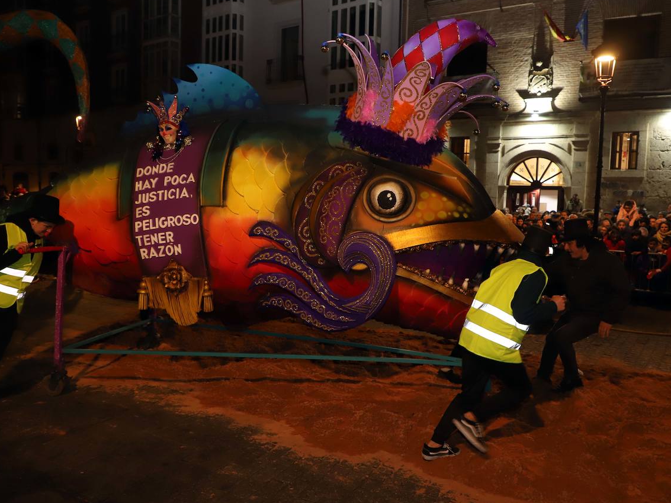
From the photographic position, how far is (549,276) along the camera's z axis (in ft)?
17.8

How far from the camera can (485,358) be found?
3690 mm

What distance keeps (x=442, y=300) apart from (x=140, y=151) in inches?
110

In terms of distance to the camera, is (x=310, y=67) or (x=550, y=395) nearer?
(x=550, y=395)

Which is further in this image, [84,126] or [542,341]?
[542,341]

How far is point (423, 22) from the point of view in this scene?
19293 millimetres

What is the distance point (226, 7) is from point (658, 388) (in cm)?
2101

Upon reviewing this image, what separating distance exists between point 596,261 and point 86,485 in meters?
4.27

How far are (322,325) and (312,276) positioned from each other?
14.9 inches

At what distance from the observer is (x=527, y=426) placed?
14.1 ft

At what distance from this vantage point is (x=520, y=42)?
58.7 ft

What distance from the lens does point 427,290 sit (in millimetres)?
4288

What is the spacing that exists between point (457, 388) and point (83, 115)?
4176 mm

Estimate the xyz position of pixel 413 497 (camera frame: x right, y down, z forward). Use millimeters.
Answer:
(430, 1365, 3218)

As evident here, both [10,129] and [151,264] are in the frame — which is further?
[10,129]

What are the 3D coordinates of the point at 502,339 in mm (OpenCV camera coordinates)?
(1049, 556, 3648)

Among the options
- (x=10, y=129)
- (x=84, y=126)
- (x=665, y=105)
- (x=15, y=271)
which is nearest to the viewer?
(x=15, y=271)

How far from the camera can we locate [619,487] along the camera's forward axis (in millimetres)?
3402

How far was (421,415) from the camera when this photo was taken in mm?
4361

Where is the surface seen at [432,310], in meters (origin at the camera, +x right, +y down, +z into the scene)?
(0.72, 0.44, 4.31)

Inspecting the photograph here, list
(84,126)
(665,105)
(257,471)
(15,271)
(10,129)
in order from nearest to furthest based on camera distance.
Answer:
1. (257,471)
2. (15,271)
3. (84,126)
4. (665,105)
5. (10,129)

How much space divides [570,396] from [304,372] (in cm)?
232

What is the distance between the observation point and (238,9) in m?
22.0
